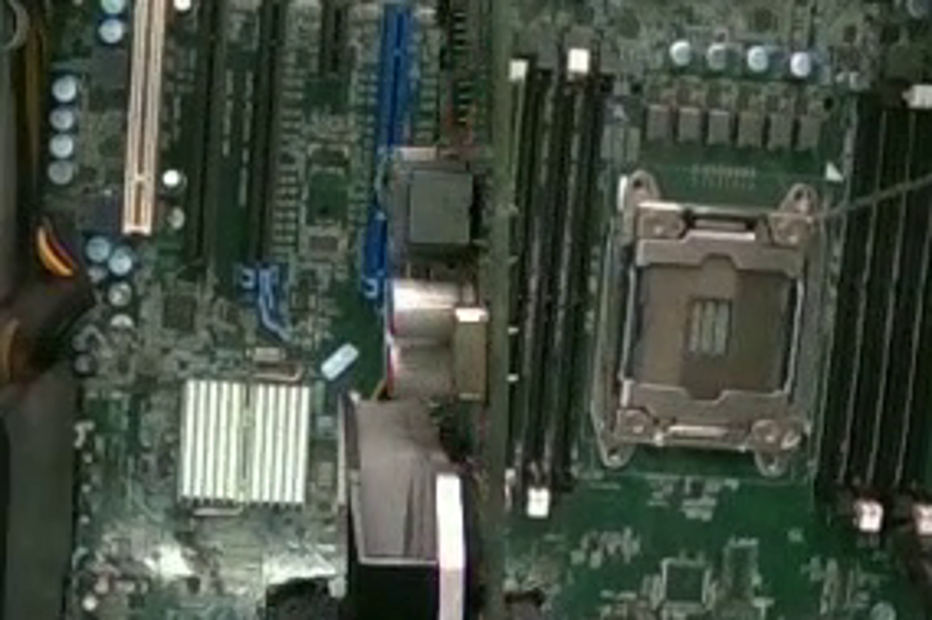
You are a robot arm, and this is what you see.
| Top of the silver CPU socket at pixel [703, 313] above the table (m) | 0.018 |
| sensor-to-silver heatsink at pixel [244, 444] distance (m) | 0.442 |
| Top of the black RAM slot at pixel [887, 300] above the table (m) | 0.028 |
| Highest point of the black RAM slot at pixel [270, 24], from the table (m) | 0.018 |
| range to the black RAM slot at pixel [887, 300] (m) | 0.443 |
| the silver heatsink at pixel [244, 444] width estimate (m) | 0.042 |
